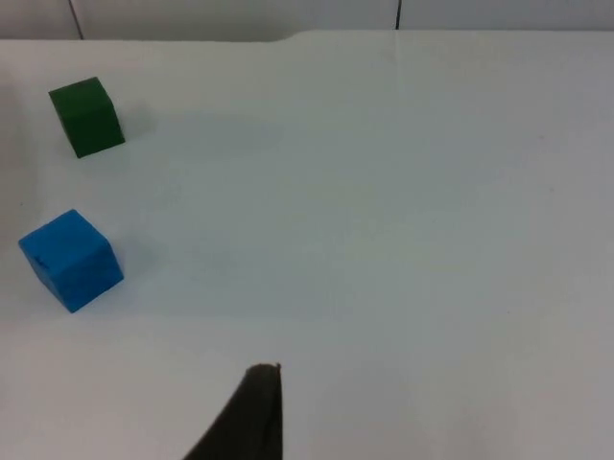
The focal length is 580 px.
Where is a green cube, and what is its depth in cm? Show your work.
Position in the image: (83, 105)
Endpoints: (75, 83), (99, 150)
Span in pixels = sqrt((99 - 75)^2 + (150 - 83)^2) = 71 px
Physical span: about 6.6 cm
Depth = focal length * physical span / span in pixels = 580 * 6.6 / 71 = 53.9 cm
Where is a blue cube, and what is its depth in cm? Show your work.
Position in the image: (71, 258)
Endpoints: (49, 223), (97, 295)
Span in pixels = sqrt((97 - 49)^2 + (295 - 223)^2) = 87 px
Physical span: about 6.6 cm
Depth = focal length * physical span / span in pixels = 580 * 6.6 / 87 = 44.0 cm
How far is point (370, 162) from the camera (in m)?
0.570
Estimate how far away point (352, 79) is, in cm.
66.0
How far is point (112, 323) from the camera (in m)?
0.455
